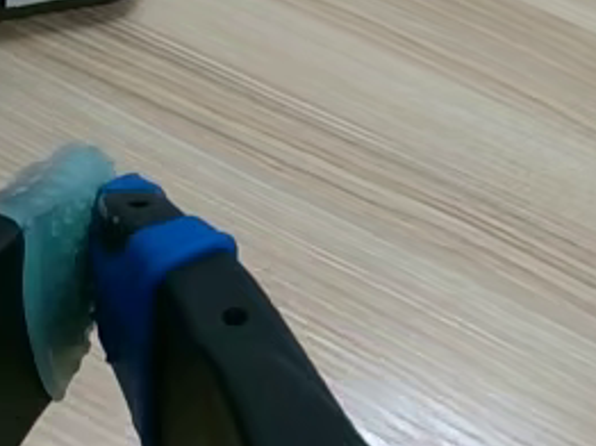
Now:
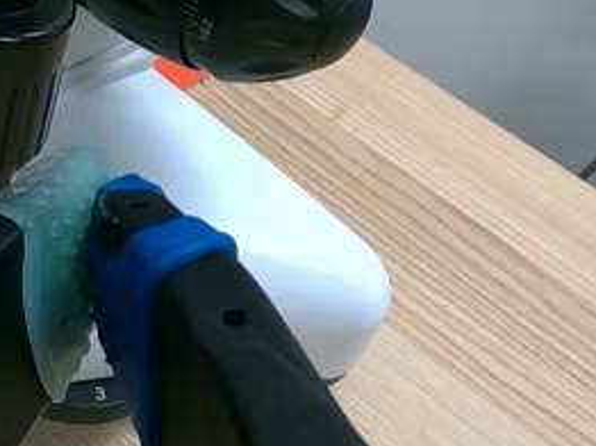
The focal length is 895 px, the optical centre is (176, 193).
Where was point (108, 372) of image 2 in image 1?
out of view
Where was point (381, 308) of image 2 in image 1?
out of view
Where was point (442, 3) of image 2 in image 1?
out of view
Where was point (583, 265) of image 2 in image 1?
out of view
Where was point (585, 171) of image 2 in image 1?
out of view
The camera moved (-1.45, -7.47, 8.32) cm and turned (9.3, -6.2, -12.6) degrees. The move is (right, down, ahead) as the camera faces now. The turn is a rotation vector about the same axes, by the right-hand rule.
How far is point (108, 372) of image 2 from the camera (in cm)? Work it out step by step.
In image 1: out of view, so can't triangulate
Depth ≈ 22.6 cm
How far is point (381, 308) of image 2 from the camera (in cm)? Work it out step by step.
In image 1: out of view, so can't triangulate
Depth ≈ 24.9 cm
